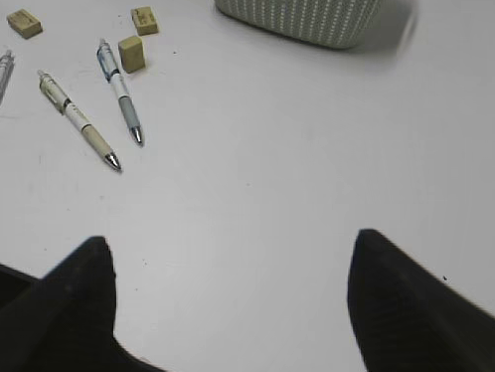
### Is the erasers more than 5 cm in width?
No

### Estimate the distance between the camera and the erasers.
The camera is 50.9 cm from the erasers.

